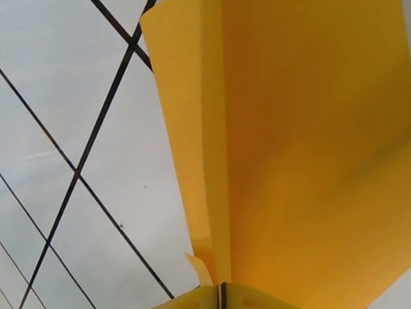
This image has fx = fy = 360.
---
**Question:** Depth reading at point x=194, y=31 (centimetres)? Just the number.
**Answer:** 13.4

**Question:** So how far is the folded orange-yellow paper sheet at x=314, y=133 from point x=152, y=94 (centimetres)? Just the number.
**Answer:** 7.6

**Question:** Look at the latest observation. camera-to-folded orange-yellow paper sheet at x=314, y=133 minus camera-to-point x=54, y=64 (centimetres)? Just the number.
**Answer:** -8.3

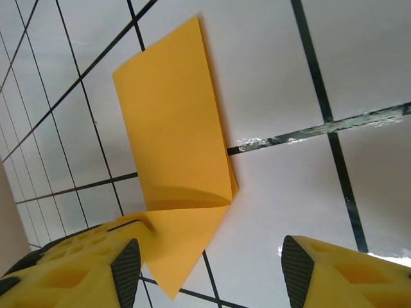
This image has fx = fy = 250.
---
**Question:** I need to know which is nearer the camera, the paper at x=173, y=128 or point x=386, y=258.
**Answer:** point x=386, y=258

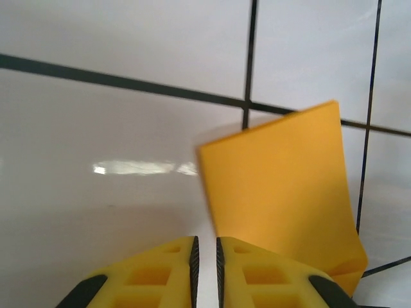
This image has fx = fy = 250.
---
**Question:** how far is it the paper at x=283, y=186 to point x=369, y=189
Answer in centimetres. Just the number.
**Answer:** 8.3

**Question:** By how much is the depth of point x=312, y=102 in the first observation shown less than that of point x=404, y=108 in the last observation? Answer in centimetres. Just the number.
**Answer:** 7.1

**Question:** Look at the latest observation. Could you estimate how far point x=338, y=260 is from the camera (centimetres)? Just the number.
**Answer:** 15.6

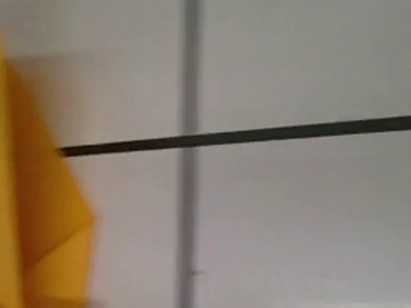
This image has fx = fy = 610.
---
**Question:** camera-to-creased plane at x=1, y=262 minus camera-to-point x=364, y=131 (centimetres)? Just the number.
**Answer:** 3.0

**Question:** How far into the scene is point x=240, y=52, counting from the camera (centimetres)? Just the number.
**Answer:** 20.2

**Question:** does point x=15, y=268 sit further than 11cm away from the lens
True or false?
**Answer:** true

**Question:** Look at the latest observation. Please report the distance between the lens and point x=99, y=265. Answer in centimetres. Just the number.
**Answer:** 21.5

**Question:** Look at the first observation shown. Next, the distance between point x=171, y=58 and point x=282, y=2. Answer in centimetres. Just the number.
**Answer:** 5.1

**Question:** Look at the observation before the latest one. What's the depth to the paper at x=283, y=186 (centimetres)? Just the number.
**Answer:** 12.8

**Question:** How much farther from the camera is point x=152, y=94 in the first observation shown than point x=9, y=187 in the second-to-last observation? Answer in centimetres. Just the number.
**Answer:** 8.7

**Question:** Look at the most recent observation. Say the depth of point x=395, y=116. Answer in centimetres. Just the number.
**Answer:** 17.7

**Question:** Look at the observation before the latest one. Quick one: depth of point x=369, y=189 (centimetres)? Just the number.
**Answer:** 16.9

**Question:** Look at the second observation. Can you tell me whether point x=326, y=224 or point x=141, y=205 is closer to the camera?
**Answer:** point x=326, y=224

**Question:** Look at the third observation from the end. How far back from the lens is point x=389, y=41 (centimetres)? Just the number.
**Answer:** 8.5

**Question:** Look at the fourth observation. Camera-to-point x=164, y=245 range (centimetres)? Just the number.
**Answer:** 20.4

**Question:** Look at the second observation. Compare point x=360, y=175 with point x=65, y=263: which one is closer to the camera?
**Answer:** point x=65, y=263

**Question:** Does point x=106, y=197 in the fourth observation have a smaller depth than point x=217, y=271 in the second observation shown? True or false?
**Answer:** false

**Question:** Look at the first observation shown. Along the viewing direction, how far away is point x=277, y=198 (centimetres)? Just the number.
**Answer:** 13.1

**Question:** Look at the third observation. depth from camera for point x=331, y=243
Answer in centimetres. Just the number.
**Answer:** 15.1

